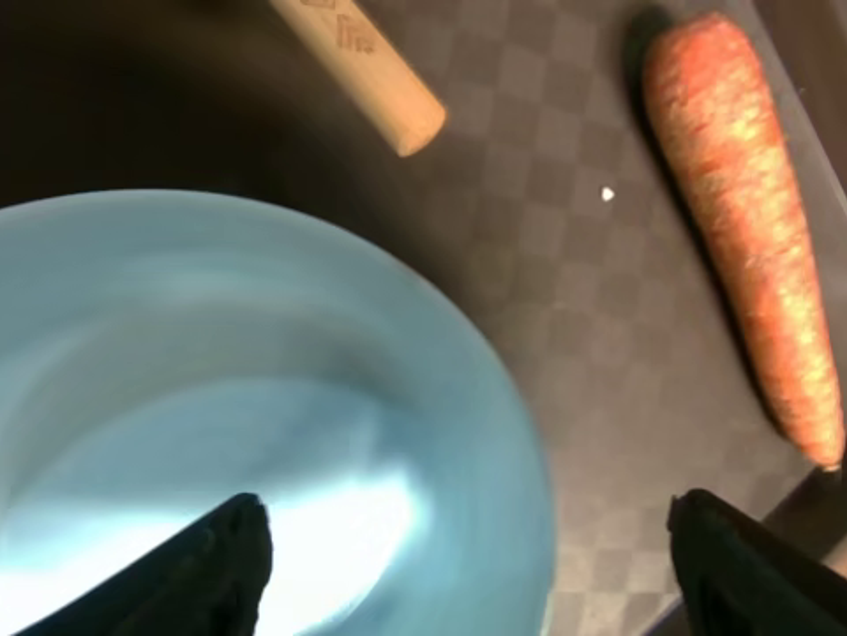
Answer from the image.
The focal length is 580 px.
Q: Would the gripper have to move left or right to meet the white-and-light-blue bowl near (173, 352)?
A: Left
Q: How far should I advance the hand so its fingertips are level with the white-and-light-blue bowl? Roughly is fine.
A: 3 centimeters
